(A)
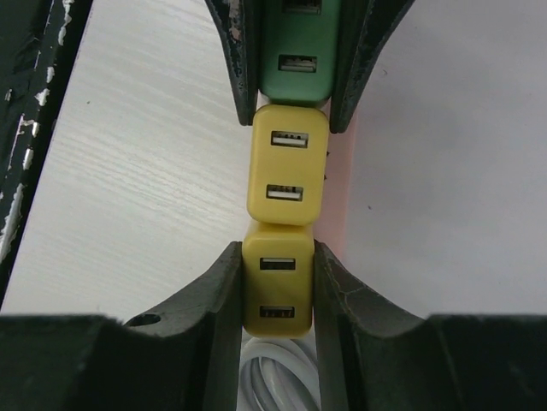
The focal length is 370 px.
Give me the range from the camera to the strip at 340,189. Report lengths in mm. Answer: 198 mm
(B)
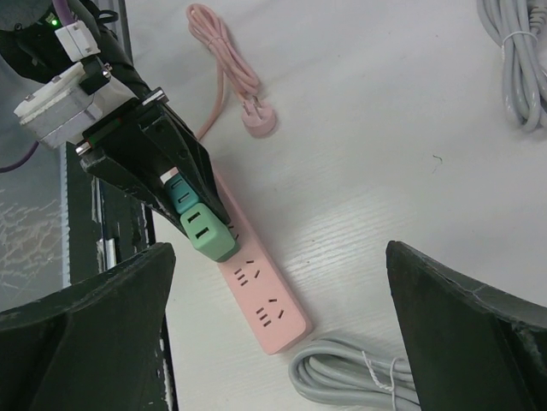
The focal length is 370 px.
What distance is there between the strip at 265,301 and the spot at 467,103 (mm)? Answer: 260 mm
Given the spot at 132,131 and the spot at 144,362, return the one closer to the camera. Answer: The spot at 144,362
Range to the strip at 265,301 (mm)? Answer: 317 mm
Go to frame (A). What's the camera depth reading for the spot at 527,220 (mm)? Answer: 198 mm
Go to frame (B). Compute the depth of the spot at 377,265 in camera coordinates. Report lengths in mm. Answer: 322 mm
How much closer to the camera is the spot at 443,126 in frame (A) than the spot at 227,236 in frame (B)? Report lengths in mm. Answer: 130 mm
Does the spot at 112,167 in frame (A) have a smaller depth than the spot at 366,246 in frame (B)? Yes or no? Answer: Yes
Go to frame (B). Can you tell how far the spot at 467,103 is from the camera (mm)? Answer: 340 mm
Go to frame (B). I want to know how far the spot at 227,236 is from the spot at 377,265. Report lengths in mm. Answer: 133 mm
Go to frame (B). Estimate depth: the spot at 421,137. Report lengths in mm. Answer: 346 mm
